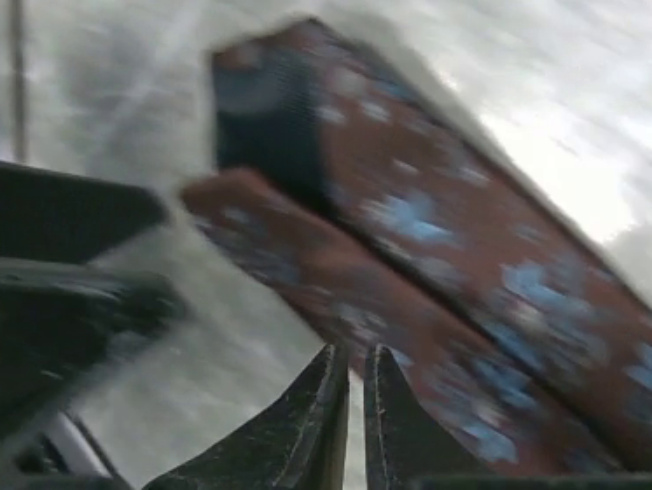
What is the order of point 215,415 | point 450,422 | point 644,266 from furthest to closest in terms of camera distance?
1. point 215,415
2. point 644,266
3. point 450,422

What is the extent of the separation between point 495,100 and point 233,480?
11.1 centimetres

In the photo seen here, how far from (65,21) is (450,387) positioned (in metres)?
0.20

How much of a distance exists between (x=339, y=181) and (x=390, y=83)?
0.03 metres

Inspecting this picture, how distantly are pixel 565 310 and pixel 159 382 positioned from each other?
16.7 centimetres

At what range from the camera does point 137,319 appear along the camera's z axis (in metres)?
0.15

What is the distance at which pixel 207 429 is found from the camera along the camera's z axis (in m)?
0.25

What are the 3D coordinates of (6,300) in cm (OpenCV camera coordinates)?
(-6.3, 1.1, 13.9)

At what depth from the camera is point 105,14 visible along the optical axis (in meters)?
0.24

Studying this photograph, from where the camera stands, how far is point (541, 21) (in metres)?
0.15

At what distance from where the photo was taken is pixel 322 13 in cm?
18.5

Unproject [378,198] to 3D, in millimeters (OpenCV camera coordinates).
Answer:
(13, -11, 170)

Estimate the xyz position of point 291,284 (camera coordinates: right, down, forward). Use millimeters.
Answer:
(-9, 11, 187)

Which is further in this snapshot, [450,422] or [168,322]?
[168,322]

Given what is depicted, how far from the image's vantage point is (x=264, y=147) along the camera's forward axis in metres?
0.19

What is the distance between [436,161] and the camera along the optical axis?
0.16m

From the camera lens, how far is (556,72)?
146 mm

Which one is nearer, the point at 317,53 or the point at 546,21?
the point at 546,21

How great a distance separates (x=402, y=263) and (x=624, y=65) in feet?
0.22

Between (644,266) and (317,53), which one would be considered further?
(317,53)

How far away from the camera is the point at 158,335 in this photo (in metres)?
0.15

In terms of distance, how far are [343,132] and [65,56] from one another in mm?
145

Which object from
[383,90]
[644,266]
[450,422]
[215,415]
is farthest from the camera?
[215,415]
